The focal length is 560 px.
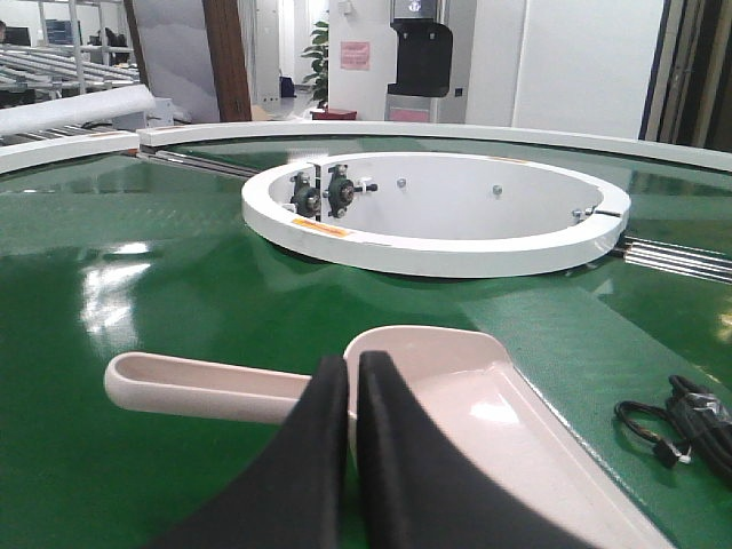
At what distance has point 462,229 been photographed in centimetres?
120.4

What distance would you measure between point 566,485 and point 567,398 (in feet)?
0.32

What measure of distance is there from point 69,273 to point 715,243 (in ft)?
2.82

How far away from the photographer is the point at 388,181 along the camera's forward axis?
1.19 meters

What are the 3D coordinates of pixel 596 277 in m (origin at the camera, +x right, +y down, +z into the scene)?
(0.288, 0.033, 0.662)

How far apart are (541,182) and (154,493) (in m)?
0.93

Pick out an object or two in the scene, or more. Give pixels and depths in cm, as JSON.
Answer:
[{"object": "dustpan", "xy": [458, 395], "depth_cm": 42.4}]

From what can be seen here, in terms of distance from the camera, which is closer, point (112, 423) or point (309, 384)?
point (309, 384)

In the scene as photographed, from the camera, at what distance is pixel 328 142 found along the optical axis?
1596mm

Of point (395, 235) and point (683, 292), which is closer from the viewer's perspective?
point (683, 292)

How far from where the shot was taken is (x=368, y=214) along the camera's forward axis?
118.3cm

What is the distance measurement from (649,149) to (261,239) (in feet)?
3.90

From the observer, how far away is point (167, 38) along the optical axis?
2.08 m

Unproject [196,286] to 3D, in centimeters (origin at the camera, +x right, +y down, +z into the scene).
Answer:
(-16.4, 4.0, 60.2)

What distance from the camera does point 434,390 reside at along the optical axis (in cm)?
42.7

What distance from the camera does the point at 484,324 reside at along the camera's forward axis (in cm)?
54.2

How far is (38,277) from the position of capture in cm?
61.1

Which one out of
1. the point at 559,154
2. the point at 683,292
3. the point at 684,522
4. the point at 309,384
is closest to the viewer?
the point at 309,384
